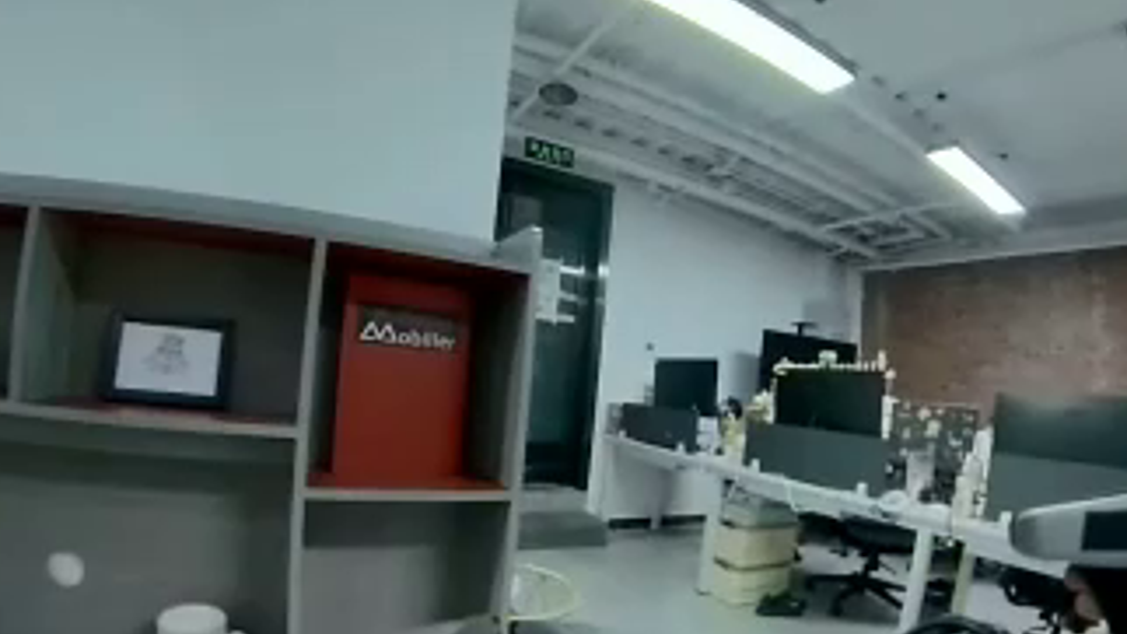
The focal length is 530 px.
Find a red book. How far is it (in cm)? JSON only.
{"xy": [404, 383], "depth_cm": 67.7}
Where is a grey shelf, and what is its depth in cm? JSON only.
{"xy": [54, 485], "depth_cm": 55.3}
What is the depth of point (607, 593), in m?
2.72
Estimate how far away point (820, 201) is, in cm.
399.3
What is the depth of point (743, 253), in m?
4.41
